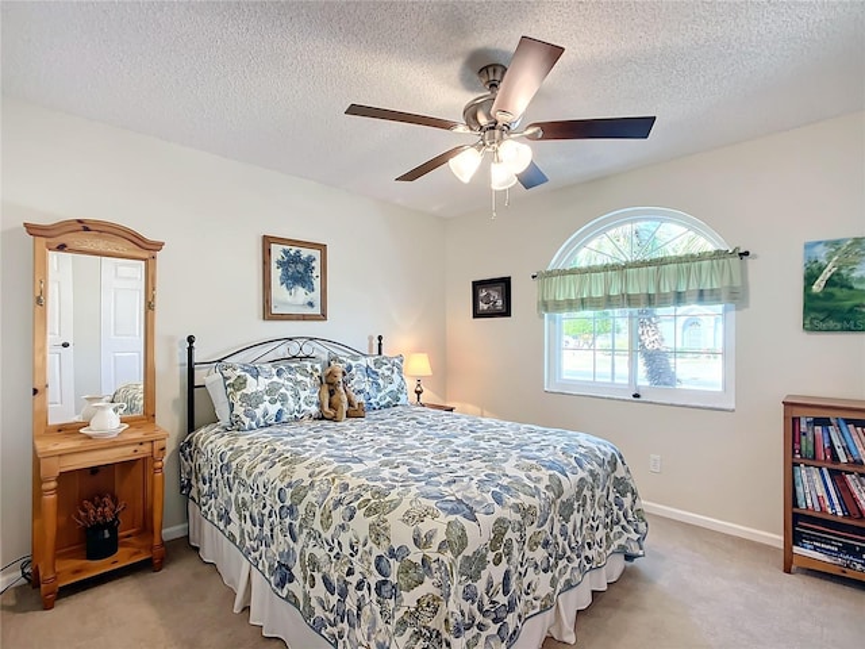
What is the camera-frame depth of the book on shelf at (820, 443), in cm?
240.8
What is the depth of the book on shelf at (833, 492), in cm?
236.9
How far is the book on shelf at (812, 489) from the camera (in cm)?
241.6
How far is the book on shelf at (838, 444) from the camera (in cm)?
235.9
